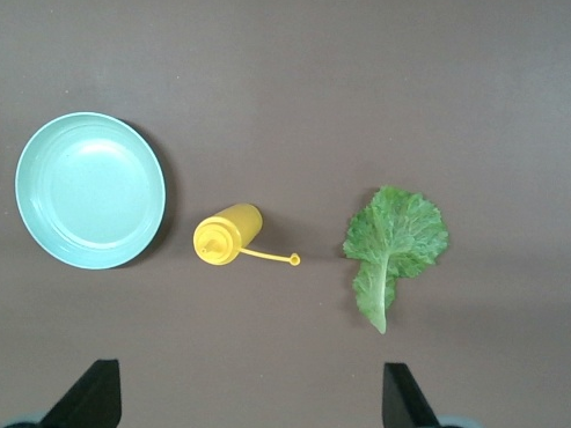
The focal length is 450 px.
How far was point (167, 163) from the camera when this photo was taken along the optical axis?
57.3cm

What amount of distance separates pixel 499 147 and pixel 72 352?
62.4 centimetres

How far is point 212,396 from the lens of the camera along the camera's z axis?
611 millimetres

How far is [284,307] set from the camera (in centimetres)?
58.4

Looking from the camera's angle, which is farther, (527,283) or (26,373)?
(26,373)

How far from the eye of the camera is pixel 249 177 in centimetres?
56.5

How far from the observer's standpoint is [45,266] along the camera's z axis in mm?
610

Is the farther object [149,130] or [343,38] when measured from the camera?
[149,130]

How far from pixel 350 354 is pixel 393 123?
0.30m

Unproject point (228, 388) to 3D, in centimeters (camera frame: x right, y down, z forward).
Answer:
(-7.7, 23.6, 60.7)

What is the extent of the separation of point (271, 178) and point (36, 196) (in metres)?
0.31

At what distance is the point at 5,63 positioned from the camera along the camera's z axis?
0.58 m

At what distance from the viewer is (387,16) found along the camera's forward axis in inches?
20.55

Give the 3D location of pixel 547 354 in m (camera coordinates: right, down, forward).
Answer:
(0.328, 0.176, 0.558)

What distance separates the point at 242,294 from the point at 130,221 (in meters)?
0.17

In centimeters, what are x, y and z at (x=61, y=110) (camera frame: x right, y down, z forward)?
(-29.0, -13.5, 57.7)

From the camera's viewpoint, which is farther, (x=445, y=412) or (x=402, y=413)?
(x=445, y=412)

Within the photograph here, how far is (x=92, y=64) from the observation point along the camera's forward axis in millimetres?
565

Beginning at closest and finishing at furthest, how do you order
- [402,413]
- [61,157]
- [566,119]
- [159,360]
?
1. [402,413]
2. [566,119]
3. [61,157]
4. [159,360]

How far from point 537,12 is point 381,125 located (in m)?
0.21

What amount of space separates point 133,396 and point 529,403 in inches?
20.73

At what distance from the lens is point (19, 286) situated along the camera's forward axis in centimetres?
61.8

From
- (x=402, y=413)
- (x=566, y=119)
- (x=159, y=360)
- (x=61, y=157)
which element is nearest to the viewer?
(x=402, y=413)
